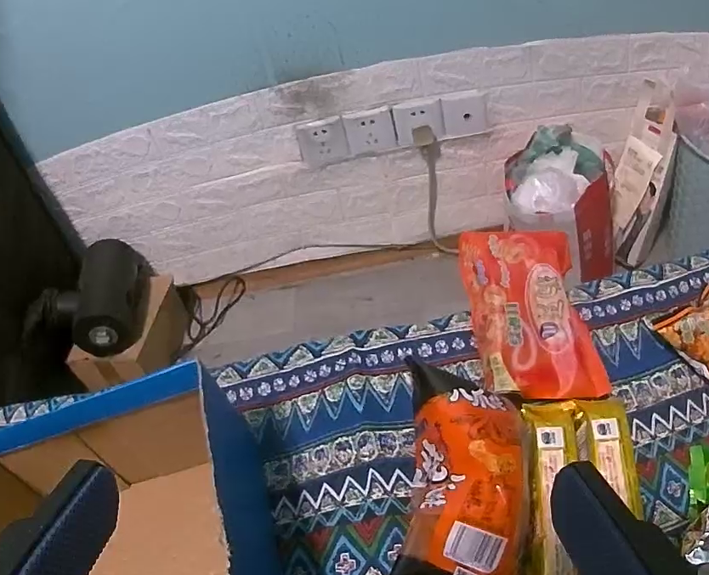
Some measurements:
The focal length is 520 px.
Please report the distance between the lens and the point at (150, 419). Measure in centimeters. The camera is 35.1 cm from the point at (150, 419).
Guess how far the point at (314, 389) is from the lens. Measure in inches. The camera is 16.5 in from the point at (314, 389).
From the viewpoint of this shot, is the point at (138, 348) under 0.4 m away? No.
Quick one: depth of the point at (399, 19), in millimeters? 747 mm or so.
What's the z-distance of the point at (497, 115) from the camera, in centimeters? Approximately 86.3 cm.
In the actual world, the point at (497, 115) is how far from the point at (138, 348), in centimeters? I get 76.4 cm.
